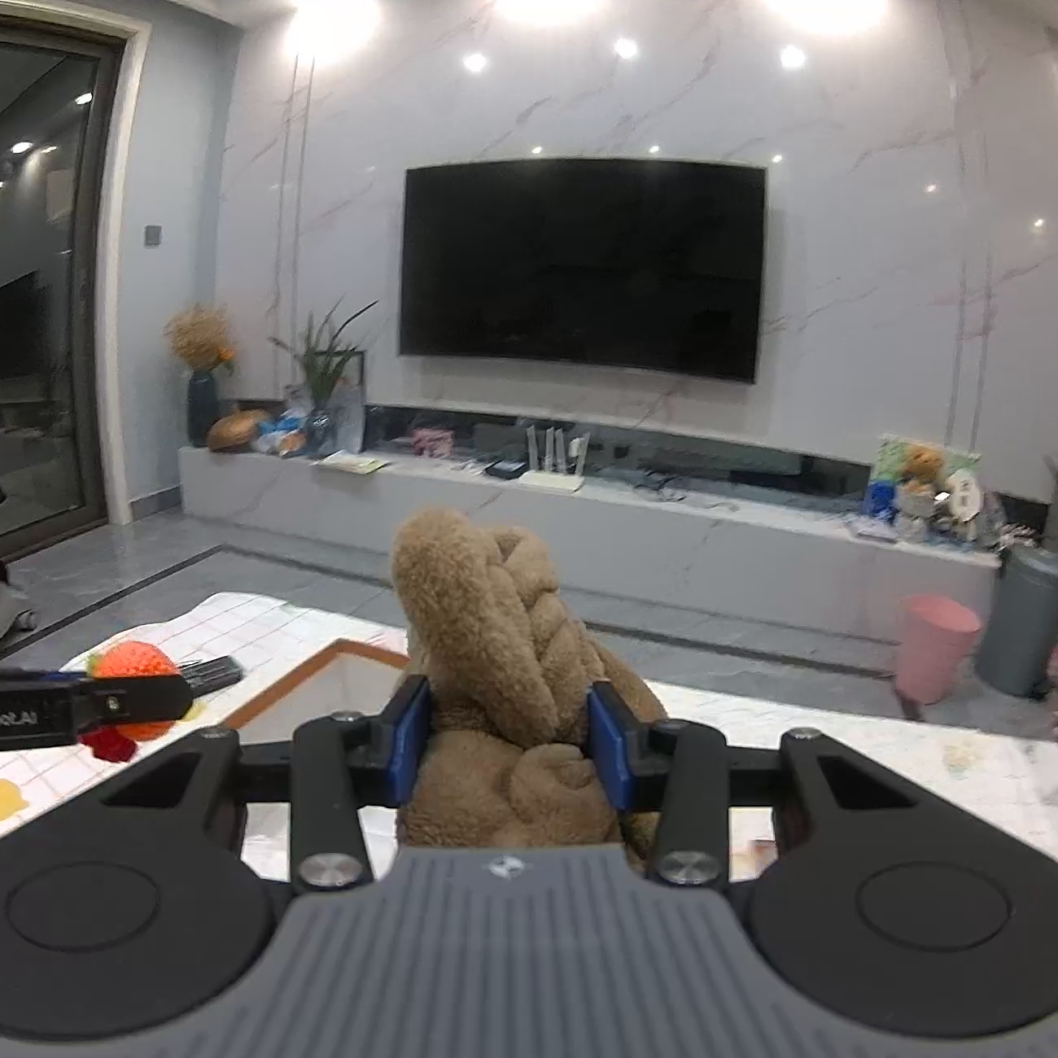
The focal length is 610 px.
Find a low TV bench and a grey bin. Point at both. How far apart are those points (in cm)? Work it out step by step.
Low TV bench: pixel (603, 522), depth ≈ 174.7 cm
Grey bin: pixel (1026, 619), depth ≈ 119.5 cm
Offset in the image plane ≈ 114.2 cm
Depth offset = 174.7 - 119.5 = 55.2 cm
Total distance = √(offset in the image plane² + depth offset²) = √(114.2² + 55.2²) = 126.8 cm
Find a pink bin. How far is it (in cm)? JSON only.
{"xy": [937, 648], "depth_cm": 118.9}
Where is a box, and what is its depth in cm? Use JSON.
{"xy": [334, 692], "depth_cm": 50.1}
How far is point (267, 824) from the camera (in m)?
0.415
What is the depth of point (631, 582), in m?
1.773
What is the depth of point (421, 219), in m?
1.783
